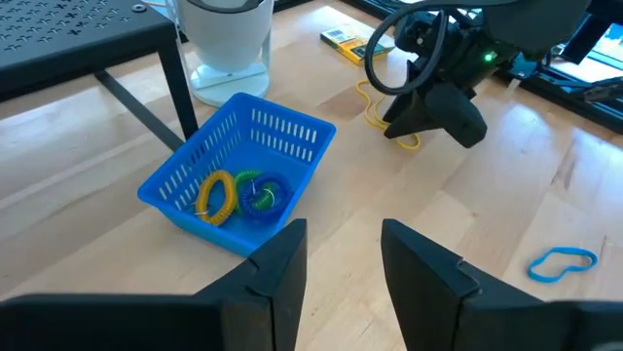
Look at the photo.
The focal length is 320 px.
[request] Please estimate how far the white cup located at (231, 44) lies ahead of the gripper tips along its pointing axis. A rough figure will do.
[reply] 27 cm.
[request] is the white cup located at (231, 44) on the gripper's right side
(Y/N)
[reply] N.
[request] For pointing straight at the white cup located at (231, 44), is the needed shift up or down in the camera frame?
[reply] Up.
